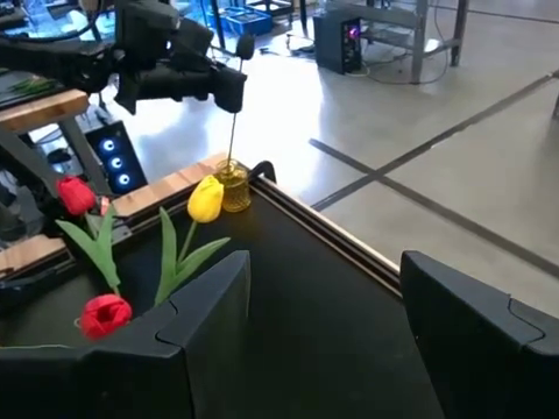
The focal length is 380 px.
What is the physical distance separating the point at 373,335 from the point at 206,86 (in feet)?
1.48

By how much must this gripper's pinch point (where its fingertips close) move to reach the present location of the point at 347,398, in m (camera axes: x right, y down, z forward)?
(0.072, 0.225, 0.372)

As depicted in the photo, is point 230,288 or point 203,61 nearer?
point 230,288

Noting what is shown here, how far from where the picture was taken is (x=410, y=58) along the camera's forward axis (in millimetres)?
3678

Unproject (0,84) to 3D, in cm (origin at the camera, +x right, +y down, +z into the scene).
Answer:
(-123.0, -55.4, 171.2)

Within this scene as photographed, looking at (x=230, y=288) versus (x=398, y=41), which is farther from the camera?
(x=398, y=41)

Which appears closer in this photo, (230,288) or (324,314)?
(230,288)

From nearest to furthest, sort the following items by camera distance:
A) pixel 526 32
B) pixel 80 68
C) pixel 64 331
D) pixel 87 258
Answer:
pixel 80 68 → pixel 64 331 → pixel 87 258 → pixel 526 32

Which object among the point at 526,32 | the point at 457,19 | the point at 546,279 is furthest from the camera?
the point at 526,32

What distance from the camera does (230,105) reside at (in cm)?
57.2

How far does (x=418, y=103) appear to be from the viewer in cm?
299.1

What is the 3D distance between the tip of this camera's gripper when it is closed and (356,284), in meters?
0.54

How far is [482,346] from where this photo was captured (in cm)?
6.8

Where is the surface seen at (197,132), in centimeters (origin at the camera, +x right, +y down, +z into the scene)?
(-66.9, -63.7, 313.7)

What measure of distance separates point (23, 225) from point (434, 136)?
8.256ft

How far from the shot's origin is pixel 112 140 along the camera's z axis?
2.23m

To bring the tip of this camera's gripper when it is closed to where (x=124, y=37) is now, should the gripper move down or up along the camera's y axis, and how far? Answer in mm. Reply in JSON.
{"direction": "up", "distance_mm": 241}

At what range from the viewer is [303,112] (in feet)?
10.36

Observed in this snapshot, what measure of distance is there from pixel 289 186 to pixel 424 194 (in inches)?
31.31

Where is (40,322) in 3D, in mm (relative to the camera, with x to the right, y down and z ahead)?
(-405, 193, 659)

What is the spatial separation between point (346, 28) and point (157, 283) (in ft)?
11.24

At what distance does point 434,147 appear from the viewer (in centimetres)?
246.0

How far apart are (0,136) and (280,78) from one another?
3488mm

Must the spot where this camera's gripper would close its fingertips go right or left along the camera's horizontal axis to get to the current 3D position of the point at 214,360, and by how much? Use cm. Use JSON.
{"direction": "left", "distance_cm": 2.8}

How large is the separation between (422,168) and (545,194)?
0.68 meters

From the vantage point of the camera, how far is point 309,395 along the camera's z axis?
492mm

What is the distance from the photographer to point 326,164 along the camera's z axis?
2.47m
